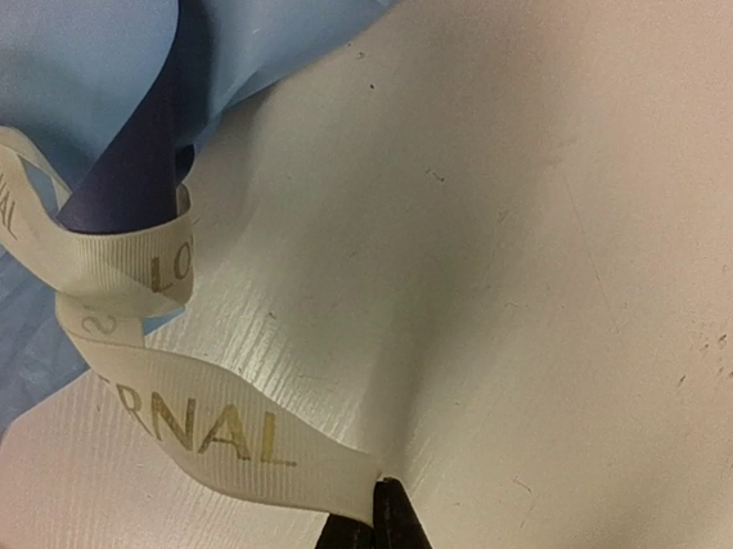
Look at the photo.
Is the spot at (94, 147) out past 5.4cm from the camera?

yep

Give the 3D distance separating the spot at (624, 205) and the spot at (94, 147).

The 3D distance between the spot at (624, 205) and the spot at (94, 147) comes to 20.2cm.

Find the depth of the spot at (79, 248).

From the lens, the spot at (79, 248) is about 8.9cm away.

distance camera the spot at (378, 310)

Judging by eye, the spot at (378, 310) is 16.1cm from the camera.

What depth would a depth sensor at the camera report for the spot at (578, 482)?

Looking through the camera, the spot at (578, 482) is about 17.8cm away.

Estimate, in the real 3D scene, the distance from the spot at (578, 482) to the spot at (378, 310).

distance from the spot at (578, 482) to the spot at (378, 310) is roughly 13.0cm

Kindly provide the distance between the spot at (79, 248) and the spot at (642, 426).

The actual distance between the spot at (79, 248) and the spot at (642, 426) is close to 23.2cm.

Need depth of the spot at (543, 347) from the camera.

The picture puts the spot at (543, 347) at a depth of 16.7cm.

